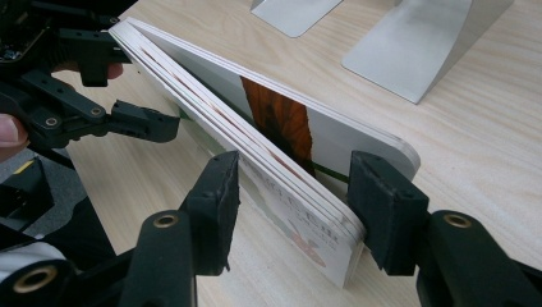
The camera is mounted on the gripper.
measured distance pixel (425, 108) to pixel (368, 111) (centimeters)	4.4
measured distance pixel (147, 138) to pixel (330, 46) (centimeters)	20.0
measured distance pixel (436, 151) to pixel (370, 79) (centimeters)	8.6
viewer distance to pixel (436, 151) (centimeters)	20.9
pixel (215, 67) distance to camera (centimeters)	14.2
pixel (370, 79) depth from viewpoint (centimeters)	25.2
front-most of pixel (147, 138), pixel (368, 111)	pixel (147, 138)
